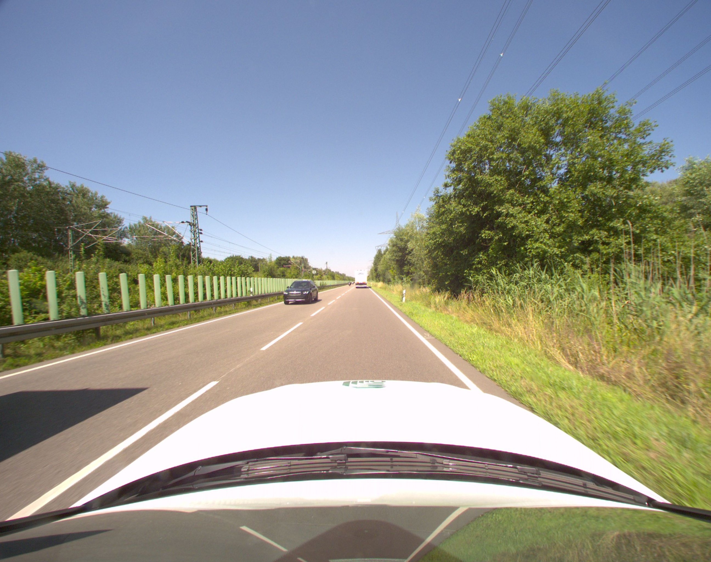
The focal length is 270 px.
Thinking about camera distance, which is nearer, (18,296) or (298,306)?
(18,296)

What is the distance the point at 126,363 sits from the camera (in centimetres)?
523

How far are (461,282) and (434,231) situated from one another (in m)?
3.98

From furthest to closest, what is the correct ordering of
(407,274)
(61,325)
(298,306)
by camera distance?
(407,274)
(298,306)
(61,325)

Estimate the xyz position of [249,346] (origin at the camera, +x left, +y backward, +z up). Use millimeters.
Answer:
(2631, -6307, -1578)

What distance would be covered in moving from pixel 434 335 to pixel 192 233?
93.0 feet

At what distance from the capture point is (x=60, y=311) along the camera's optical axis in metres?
3.40

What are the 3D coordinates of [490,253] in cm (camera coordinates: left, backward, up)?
(-605, -1243, 119)

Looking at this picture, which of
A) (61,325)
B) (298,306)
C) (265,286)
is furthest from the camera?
(265,286)

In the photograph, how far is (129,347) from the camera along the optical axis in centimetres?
661

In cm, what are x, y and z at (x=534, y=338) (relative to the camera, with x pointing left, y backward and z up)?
(-396, -606, -133)

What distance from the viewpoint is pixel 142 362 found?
526cm

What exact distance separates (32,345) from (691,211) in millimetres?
23433

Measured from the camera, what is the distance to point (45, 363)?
10.6 feet

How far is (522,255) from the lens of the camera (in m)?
10.3

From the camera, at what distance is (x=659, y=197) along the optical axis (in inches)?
357

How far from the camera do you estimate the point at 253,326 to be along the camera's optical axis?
921 centimetres

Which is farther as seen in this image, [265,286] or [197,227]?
[197,227]

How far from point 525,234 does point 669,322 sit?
5821 millimetres

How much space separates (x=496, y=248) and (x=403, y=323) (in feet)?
18.0

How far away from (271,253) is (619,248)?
95.3ft

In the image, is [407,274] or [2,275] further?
[407,274]

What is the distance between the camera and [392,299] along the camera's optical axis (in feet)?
66.2
